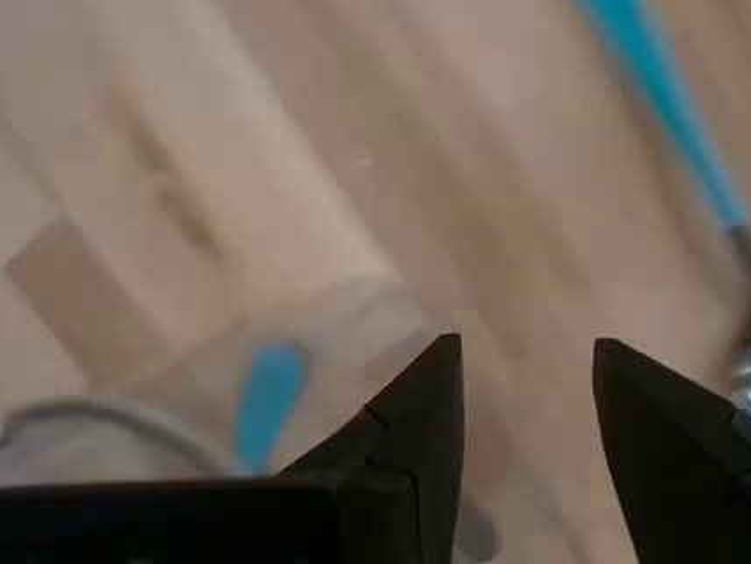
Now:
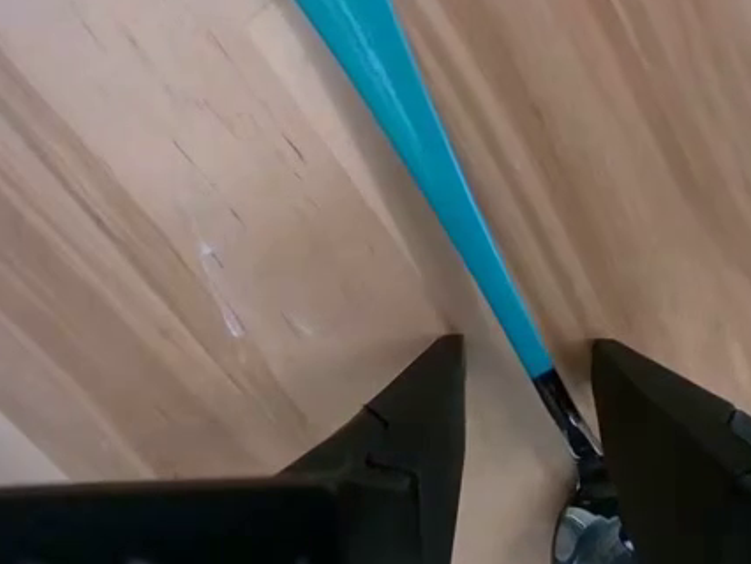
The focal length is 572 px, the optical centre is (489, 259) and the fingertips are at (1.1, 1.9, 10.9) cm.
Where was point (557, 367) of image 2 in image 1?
[744, 220]
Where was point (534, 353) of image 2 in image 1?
[731, 208]
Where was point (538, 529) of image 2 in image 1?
[721, 361]
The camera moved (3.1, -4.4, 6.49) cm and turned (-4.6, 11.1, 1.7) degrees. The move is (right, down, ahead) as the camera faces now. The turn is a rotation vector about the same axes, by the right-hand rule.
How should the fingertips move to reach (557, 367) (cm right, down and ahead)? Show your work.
Match in image 1: (744, 220)
Lens distortion: small
Corrected for the turn = (744, 220) rotated by (4.6, -11.1, -1.7) degrees = (620, 172)
Disparity in y = 172 - 367 = -195 px
Pixels from centre = 172 - 259 = -87 px
Depth = (focal length · move down - pixels from centre · move ahead) / disparity = (572 · (-4.4) - (-87) · 6.49) / (-195) = (-2516.8 - (-564.63)) / (-195) = -1952.17 / (-195) = 10.0 cm
Right of the camera = (x - centre x) · depth / focal length = (557 - 489) · 10.0 / 572 = 1.2 cm
Down from the camera = (y - centre y) · depth / focal length = (367 - 259) · 10.0 / 572 = 1.9 cm
Offset = (right, down, depth) - fingertips = (1.2, 1.9, 10.0) - (1.1, 1.9, 10.9) = (0.1, 0.0, -0.9) cm
Would closing now pinch that exact spot? yes
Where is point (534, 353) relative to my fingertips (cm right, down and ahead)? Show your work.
Match in image 1: (731, 208)
Lens distortion: small
Corrected for the turn = (731, 208) rotated by (4.6, -11.1, -1.7) degrees = (608, 160)
Disparity in y = 160 - 353 = -193 px
Pixels from centre = 160 - 259 = -99 px
Depth = (focal length · move down - pixels from centre · move ahead) / disparity = (572 · (-4.4) - (-99) · 6.49) / (-193) = (-2516.8 - (-642.51)) / (-193) = -1874.29 / (-193) = 9.7 cm
Right of the camera = (x - centre x) · depth / focal length = (534 - 489) · 9.7 / 572 = 0.8 cm
Down from the camera = (y - centre y) · depth / focal length = (353 - 259) · 9.7 / 572 = 1.6 cm
Offset = (right, down, depth) - fingertips = (0.8, 1.6, 9.7) - (1.1, 1.9, 10.9) = (-0.3, -0.3, -1.2) cm
Would closing now pinch that exact spot? yes
